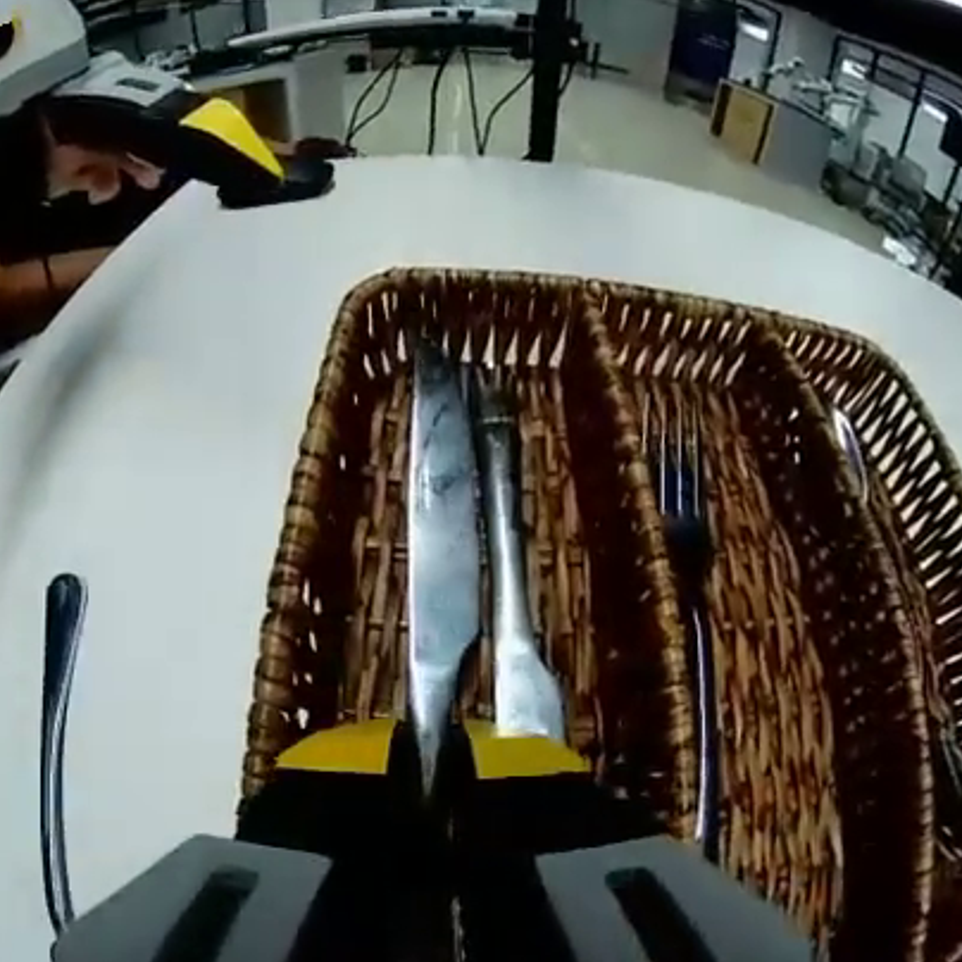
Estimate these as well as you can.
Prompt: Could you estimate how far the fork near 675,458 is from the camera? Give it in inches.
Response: 6.8 in

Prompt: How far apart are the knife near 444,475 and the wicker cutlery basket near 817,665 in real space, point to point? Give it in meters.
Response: 0.143 m

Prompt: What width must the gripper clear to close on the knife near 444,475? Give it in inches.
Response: 0.8 in

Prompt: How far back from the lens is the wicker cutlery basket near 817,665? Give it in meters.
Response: 0.123 m

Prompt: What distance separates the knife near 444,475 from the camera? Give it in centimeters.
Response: 15.4 cm

